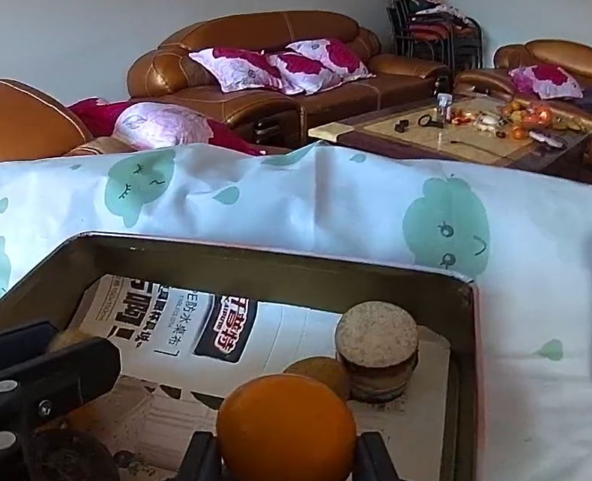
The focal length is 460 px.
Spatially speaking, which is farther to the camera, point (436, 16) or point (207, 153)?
point (436, 16)

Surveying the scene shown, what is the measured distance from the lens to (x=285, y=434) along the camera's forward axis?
0.10 metres

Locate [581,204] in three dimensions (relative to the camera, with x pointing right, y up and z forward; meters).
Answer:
(0.158, 0.027, 0.222)

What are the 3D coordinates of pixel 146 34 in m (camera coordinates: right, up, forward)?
(-0.878, 1.294, 2.512)

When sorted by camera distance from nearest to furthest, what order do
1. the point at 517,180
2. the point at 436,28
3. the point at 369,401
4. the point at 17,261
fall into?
the point at 369,401
the point at 517,180
the point at 17,261
the point at 436,28

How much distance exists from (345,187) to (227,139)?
51.69 inches

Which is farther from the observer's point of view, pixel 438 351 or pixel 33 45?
pixel 33 45

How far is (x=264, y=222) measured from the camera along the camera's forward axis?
23.5 cm

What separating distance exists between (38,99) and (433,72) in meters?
2.86

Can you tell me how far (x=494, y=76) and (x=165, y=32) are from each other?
90.61 inches

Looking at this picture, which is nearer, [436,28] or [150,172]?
[150,172]

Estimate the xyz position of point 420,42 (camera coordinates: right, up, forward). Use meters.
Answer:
(1.061, 1.758, 3.654)

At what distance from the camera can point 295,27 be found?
3009 millimetres

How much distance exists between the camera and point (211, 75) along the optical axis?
2.36m

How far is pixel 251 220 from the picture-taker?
9.30 inches

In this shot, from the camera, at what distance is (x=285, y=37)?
2908 millimetres

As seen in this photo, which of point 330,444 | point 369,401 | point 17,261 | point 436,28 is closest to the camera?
point 330,444

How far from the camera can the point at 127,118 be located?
1.33 m

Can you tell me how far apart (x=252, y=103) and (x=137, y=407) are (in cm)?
205.2

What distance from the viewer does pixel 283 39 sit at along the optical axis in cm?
289.0

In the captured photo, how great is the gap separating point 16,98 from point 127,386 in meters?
1.30

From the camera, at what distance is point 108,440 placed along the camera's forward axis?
0.17m

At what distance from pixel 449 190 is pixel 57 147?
1.13m
